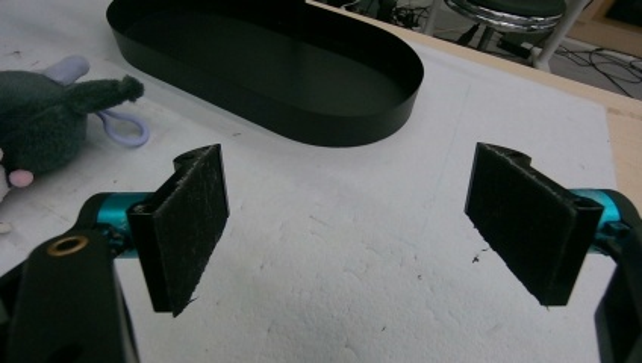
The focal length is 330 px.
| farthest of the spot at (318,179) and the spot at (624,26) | the spot at (624,26) |
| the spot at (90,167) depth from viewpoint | 0.212 m |
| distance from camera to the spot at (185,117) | 0.251 m |
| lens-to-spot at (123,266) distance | 0.171 m |
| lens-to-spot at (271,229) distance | 0.194 m |
